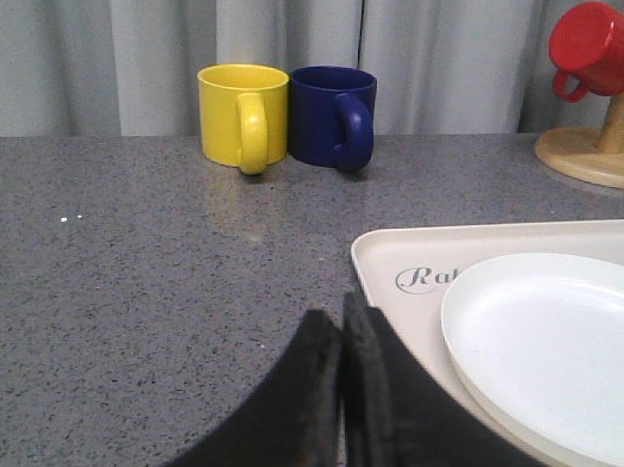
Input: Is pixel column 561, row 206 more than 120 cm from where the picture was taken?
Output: No.
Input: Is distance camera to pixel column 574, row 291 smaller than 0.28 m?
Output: No.
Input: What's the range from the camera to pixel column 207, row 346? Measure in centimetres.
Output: Somewhere near 35.5 cm.
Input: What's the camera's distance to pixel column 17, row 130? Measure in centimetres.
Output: It's 63.2 cm away.
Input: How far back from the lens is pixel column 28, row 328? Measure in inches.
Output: It's roughly 14.5 in from the lens.
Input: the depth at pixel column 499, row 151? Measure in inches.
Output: Its depth is about 25.2 in.
